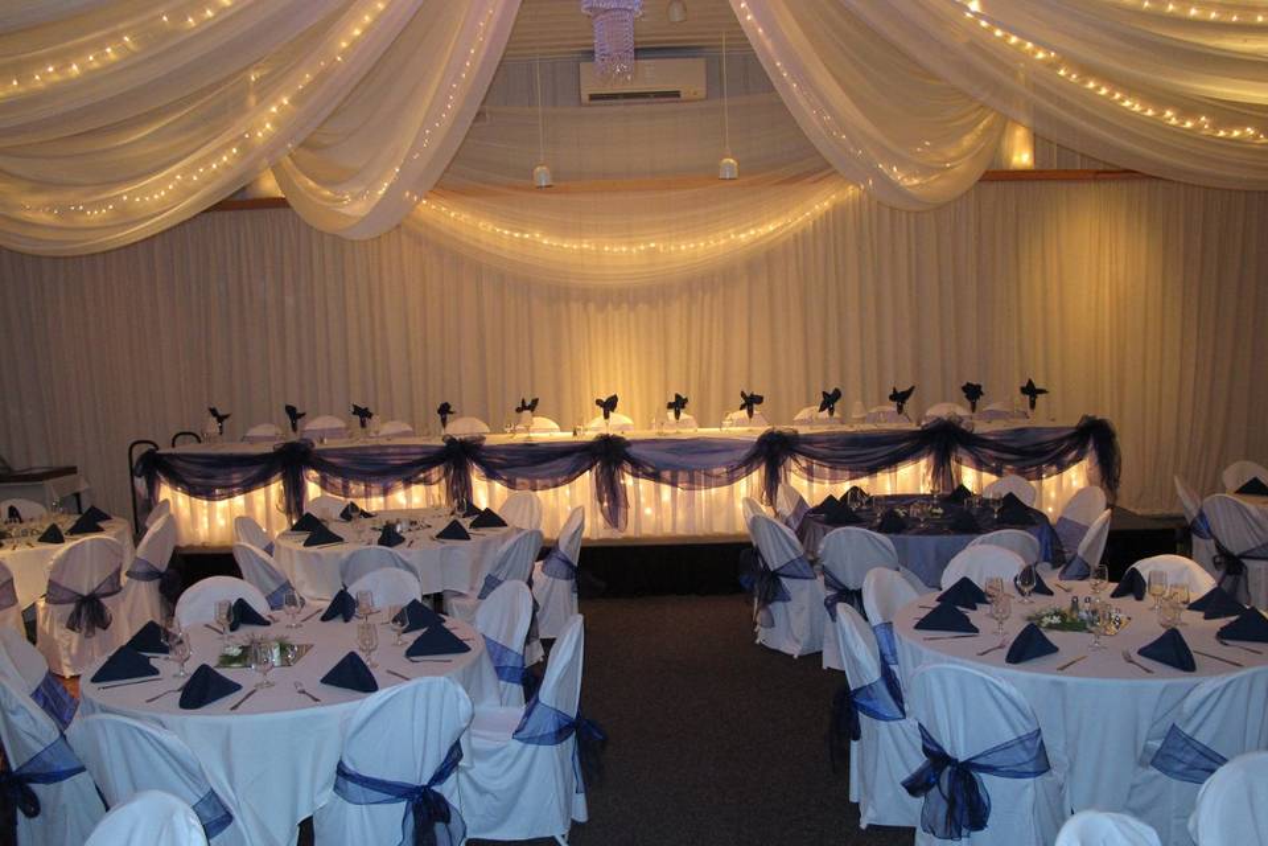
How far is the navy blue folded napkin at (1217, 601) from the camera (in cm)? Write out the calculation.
Opposite edges: (1187, 606), (1246, 607)
Physical size ≈ 22.9 cm
Apparent size = √((1246 − 1187)² + (607 − 606)²) = 59 px
Focal length ≈ 1070 px
Depth = focal length × physical size ÷ apparent size = 1070 × 22.9 ÷ 59 = 415.3 cm
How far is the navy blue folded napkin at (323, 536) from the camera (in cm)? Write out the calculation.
Opposite edges: (303, 544), (342, 538)
Physical size ≈ 22.5 cm
Apparent size = √((342 − 303)² + (544 − 538)²) = 39 px
Depth = focal length × physical size ÷ apparent size = 1070 × 22.5 ÷ 39 = 617.3 cm
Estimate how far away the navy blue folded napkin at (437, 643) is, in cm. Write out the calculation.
Opposite edges: (404, 653), (470, 648)
Physical size ≈ 24.8 cm
Apparent size = √((470 − 404)² + (653 − 648)²) = 66 px
Depth = focal length × physical size ÷ apparent size = 1070 × 24.8 ÷ 66 = 402.1 cm
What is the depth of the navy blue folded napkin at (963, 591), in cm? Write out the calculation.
Opposite edges: (944, 590), (988, 603)
Physical size ≈ 18.8 cm
Apparent size = √((988 − 944)² + (603 − 590)²) = 46 px
Depth = focal length × physical size ÷ apparent size = 1070 × 18.8 ÷ 46 = 437.3 cm
